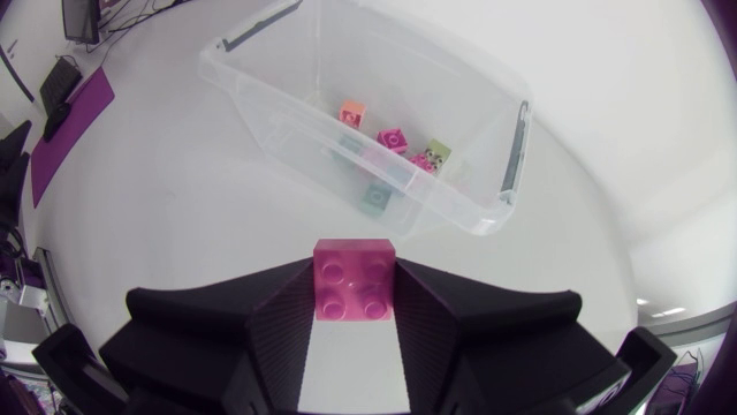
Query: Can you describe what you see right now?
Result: My gripper is holding a toy brick above a white table, with an open plastic bin of more small bricks in front of it and a keyboard and mouse off to one side.
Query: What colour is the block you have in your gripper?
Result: Bright pink
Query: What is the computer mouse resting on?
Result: The mouse is on a purple mat.
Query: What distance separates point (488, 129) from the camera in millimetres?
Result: 277
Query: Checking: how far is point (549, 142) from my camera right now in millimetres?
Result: 435
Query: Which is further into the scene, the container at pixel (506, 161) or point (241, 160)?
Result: point (241, 160)
